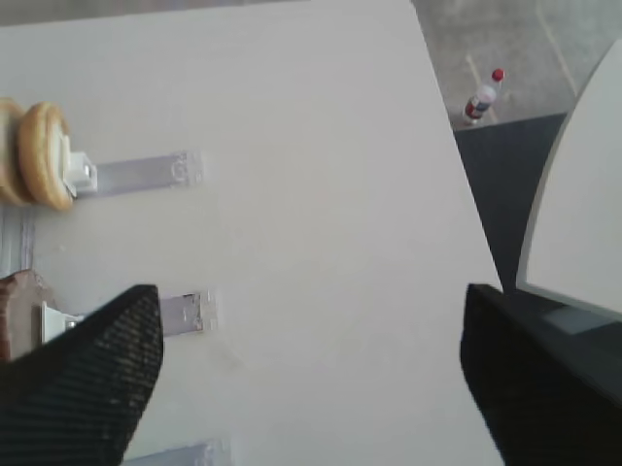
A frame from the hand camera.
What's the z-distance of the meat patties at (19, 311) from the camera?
14.0 inches
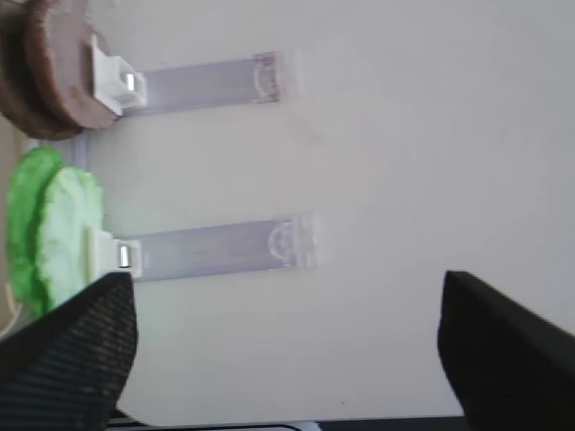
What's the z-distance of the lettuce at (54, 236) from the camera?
9.9 inches
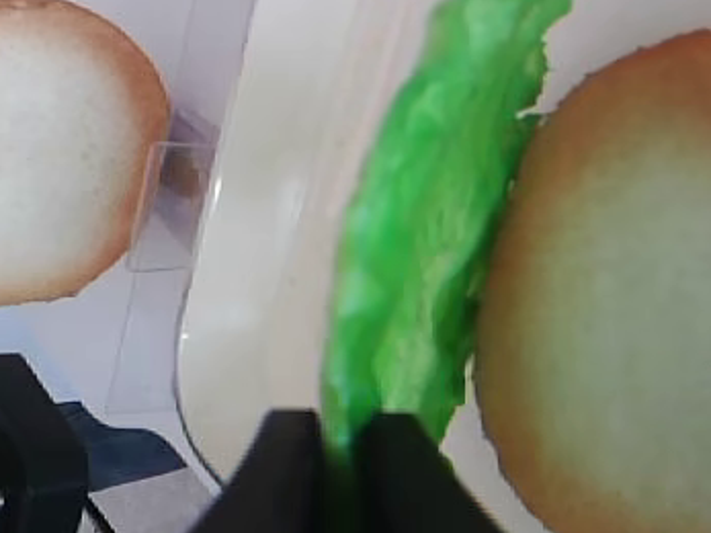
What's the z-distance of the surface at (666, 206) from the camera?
6.6 inches
